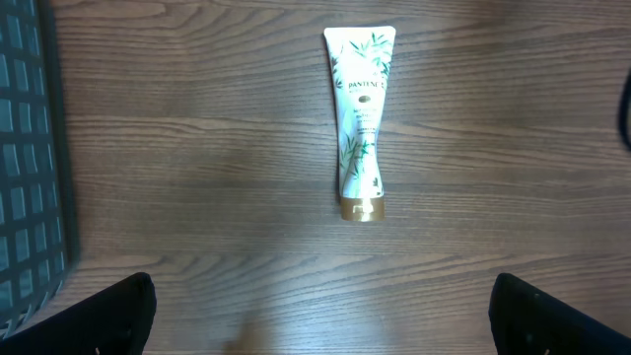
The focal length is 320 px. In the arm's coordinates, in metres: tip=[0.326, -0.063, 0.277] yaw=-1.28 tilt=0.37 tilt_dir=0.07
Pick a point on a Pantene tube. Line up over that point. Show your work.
Pantene tube: at (360, 44)
Spot straight below the gripper: (294, 184)
Offset right in the picture ≈ 0.069 m
Offset up in the picture ≈ 0.155 m
Picture right, in the arm's axes = (cos(yaw), sin(yaw)) = (cos(-1.28), sin(-1.28)) = (0.287, -0.958)
Picture up, in the arm's axes = (-sin(yaw), cos(yaw)) = (0.958, 0.287)
Move = offset right * picture right + offset up * picture up = 0.069 * (0.287, -0.958) + 0.155 * (0.958, 0.287) = (0.168, -0.022) m
Goal = tip + move = (0.326, -0.063) + (0.168, -0.022) = (0.494, -0.085) m
Distance to move = sqrt(0.168^2 + (-0.022)^2) = 0.169 m
Lined up to begin with (within 0.02 m)? 0.169 >= 0.02, so no
